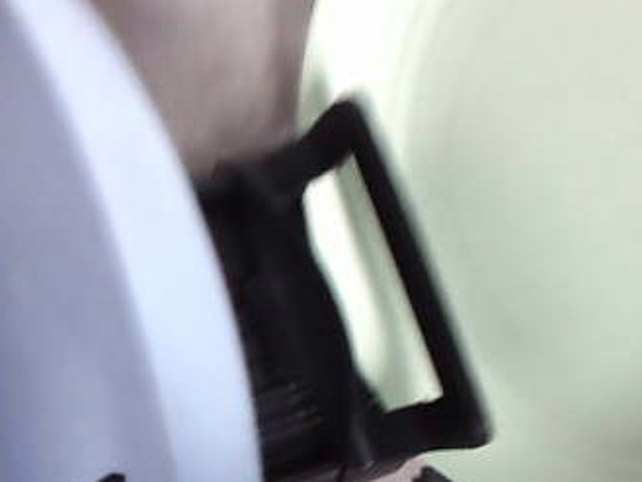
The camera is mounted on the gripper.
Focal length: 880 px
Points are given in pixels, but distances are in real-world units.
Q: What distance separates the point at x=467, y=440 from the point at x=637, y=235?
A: Roughly 6.7 cm.
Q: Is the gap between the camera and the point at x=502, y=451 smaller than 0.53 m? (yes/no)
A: Yes.
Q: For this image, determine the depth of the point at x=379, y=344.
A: Roughly 27.4 cm.
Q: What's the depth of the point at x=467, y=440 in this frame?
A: Roughly 22.3 cm.
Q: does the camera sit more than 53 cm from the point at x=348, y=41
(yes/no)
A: No.
